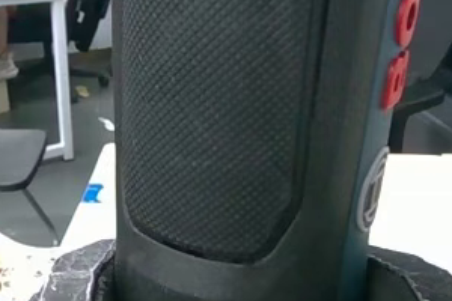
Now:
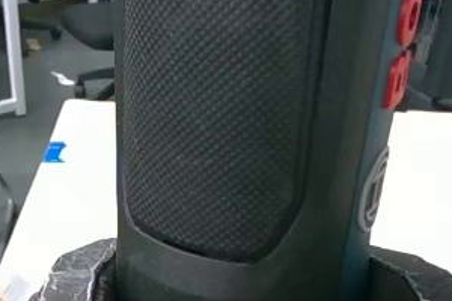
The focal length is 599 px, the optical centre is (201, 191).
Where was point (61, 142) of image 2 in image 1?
[99, 183]
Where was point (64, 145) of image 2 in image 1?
[101, 186]
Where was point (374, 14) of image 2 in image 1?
on the gripper
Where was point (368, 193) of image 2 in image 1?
on the gripper
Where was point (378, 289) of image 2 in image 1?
on the gripper
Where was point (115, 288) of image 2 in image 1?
on the gripper
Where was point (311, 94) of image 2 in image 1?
on the gripper
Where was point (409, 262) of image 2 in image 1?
on the gripper
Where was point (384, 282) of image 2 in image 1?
on the gripper
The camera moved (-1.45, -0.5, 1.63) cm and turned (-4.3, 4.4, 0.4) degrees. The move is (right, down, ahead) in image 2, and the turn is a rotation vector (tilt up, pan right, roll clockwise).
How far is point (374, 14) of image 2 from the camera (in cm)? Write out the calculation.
In image 1: it moves with the camera, so can't triangulate
Depth ≈ 6.3 cm
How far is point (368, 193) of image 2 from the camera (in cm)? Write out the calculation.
In image 1: it moves with the camera, so can't triangulate
Depth ≈ 7.4 cm
